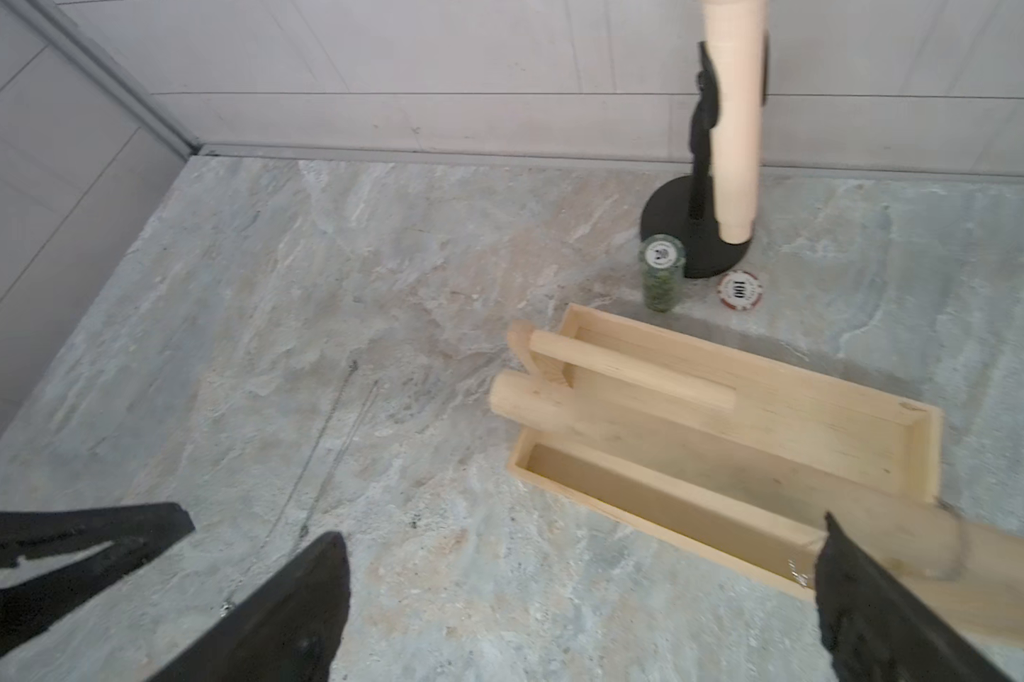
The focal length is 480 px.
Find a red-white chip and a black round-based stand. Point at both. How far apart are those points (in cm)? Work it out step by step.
Red-white chip: at (741, 287), depth ≈ 46.2 cm
Black round-based stand: at (665, 217), depth ≈ 49.8 cm
Offset in the image plane ≈ 9.6 cm
Depth offset = 49.8 − 46.2 = 3.6 cm
Distance = √(offset in the image plane² + depth offset²) = √(9.6² + 3.6²) = 10.3 cm
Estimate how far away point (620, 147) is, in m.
0.569
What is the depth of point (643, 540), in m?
0.381
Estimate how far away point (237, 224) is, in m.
0.633
